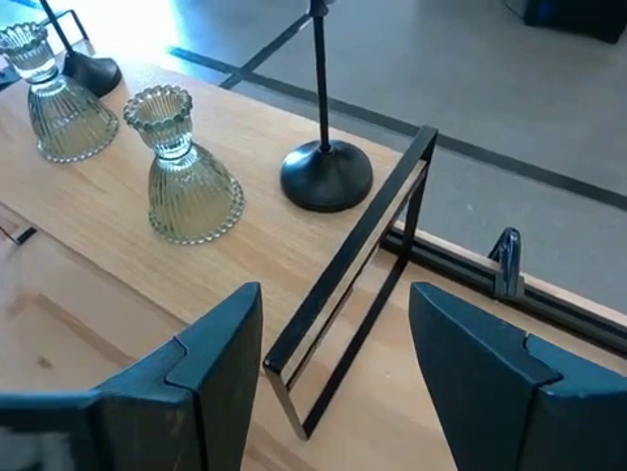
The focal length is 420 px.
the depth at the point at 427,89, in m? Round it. Approximately 2.03 m
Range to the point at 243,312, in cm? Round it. Approximately 8 cm
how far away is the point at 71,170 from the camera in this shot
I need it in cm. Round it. Approximately 34 cm
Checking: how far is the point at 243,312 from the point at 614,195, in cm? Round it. Approximately 189 cm
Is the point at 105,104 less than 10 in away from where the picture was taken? No
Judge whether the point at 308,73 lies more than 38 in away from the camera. Yes
